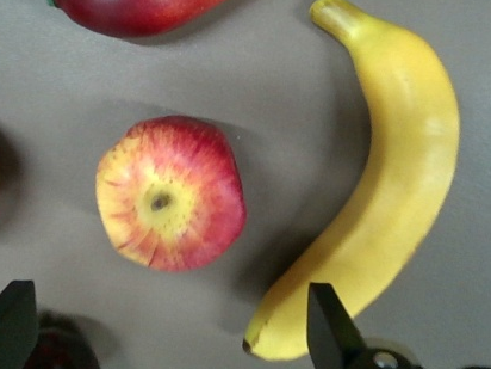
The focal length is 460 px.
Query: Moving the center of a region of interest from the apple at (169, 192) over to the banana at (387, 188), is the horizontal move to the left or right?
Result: right
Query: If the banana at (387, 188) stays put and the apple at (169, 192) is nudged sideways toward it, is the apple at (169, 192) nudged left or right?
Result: right
